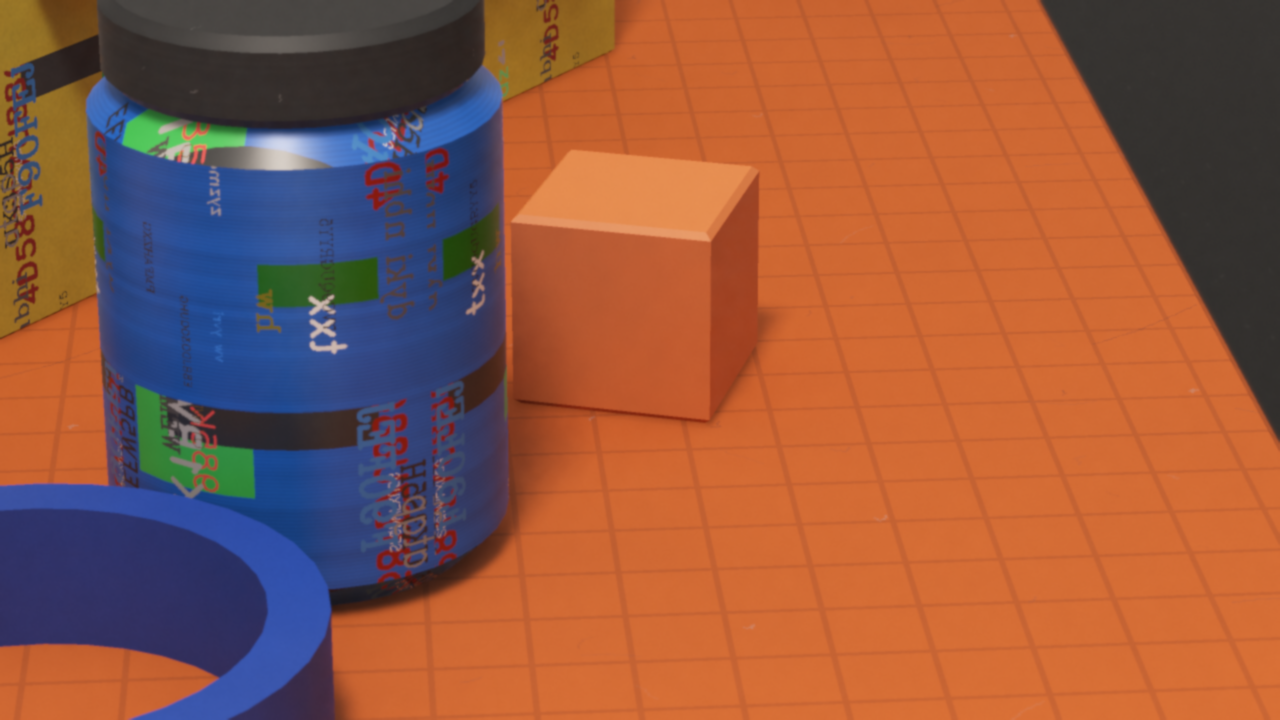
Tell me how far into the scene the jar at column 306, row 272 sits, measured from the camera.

The jar at column 306, row 272 sits about 617 mm away.

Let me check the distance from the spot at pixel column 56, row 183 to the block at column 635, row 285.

Best guess: 121 mm.

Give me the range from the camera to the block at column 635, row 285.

That's 705 mm.

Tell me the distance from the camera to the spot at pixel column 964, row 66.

Roughly 894 mm.

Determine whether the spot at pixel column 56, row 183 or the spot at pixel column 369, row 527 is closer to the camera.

The spot at pixel column 369, row 527.

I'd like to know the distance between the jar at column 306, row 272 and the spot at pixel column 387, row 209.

Somewhere around 16 mm.

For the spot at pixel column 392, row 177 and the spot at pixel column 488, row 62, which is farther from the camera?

The more distant is the spot at pixel column 488, row 62.

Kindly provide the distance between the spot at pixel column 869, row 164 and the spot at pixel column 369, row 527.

Straight line: 230 mm.

